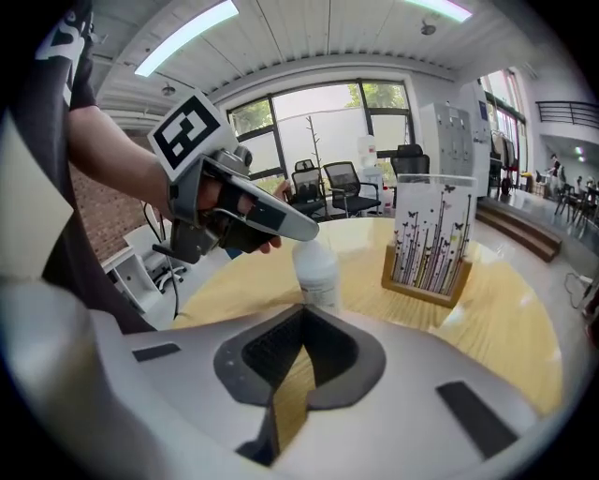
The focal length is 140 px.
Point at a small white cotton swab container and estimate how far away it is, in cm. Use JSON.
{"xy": [316, 270], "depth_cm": 12.5}
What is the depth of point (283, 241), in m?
0.38
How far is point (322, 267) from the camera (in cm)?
12.7
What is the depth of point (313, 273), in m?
0.12
